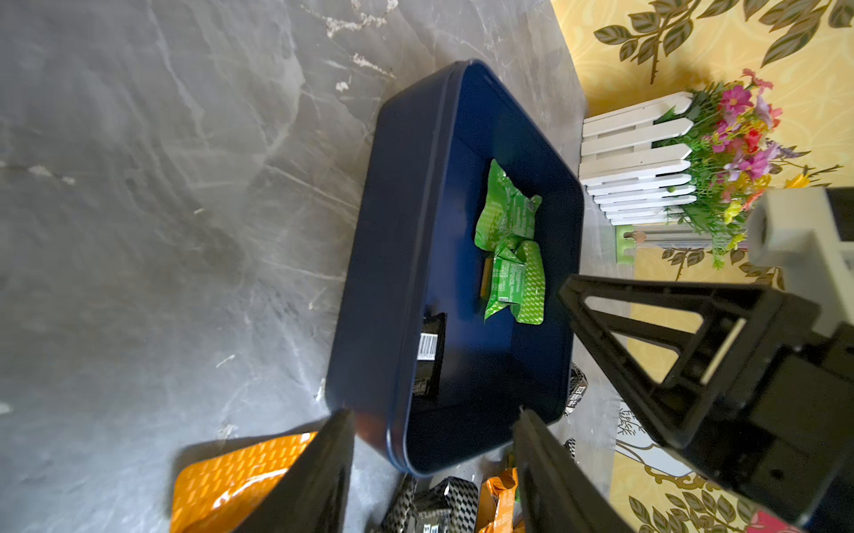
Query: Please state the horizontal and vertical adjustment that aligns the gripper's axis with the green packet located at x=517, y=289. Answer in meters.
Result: 0.078 meters to the right / 0.053 meters down
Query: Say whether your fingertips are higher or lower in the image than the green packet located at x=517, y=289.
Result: lower
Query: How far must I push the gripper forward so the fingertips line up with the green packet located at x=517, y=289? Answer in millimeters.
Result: 159 millimeters
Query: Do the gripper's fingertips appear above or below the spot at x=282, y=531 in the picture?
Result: above
